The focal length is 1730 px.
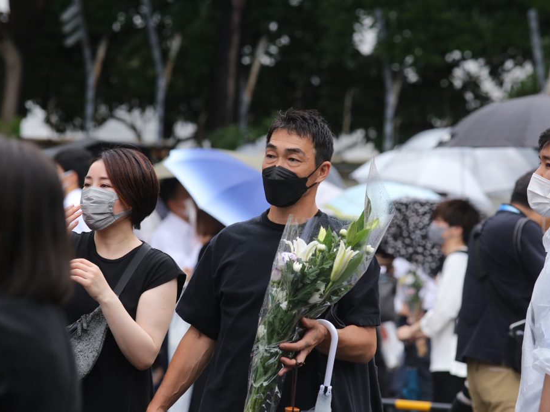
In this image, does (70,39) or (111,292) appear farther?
(70,39)

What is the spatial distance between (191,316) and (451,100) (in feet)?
102

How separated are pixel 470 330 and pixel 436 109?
1082 inches

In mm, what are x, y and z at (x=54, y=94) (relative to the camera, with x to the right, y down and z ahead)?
(-5300, -2686, 41537)

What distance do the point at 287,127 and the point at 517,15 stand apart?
28.0 meters

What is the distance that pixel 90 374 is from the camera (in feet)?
21.3

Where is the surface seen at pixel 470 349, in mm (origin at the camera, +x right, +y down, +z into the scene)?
(1106, 813, 9750)

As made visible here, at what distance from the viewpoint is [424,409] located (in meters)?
12.5

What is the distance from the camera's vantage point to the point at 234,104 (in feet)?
121

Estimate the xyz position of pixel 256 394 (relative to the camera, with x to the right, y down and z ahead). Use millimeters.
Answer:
(-62, 649, 5946)

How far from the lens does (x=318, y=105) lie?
39119mm

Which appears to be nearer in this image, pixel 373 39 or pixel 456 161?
pixel 456 161

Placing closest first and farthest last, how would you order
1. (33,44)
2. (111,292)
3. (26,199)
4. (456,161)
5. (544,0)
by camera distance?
(26,199), (111,292), (456,161), (544,0), (33,44)

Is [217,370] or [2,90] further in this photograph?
[2,90]

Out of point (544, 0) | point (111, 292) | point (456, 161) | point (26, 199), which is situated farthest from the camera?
point (544, 0)

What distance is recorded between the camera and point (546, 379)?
6.29 meters

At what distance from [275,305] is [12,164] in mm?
2292

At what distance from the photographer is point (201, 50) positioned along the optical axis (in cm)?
3848

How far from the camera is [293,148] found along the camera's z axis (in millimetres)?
6597

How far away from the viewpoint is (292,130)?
21.8ft

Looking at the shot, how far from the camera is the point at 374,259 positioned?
21.3 ft

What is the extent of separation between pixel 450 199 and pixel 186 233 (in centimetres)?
210

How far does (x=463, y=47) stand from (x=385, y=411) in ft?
63.9
